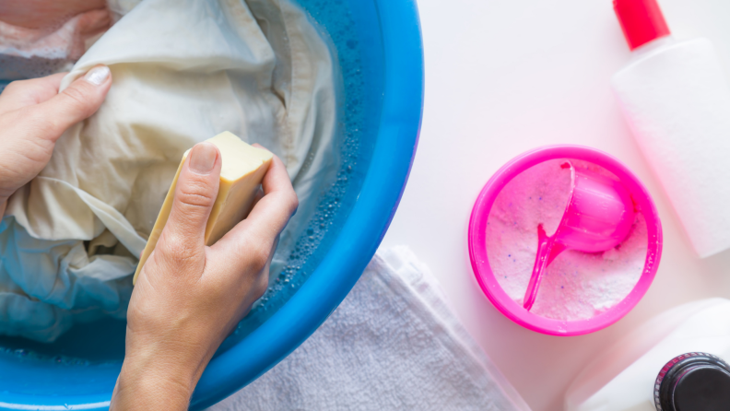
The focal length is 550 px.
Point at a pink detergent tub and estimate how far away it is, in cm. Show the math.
Location: (492, 280)
Opposite edges: (474, 271), (654, 206)
Size in pixels = sqrt((654 - 474)**2 + (271 - 206)**2) = 191 px
True size ~ 11.6 cm
Distance = focal length * true size / size in pixels = 550 * 11.6 / 191 = 33.4 cm
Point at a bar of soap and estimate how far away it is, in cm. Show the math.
Location: (229, 191)
Opposite edges: (132, 281), (264, 150)
Size in pixels = sqrt((264 - 132)**2 + (281 - 150)**2) = 186 px
True size ~ 9.3 cm
Distance = focal length * true size / size in pixels = 550 * 9.3 / 186 = 27.5 cm
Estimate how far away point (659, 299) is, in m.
0.383
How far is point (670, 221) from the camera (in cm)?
38.1
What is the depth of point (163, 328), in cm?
24.8
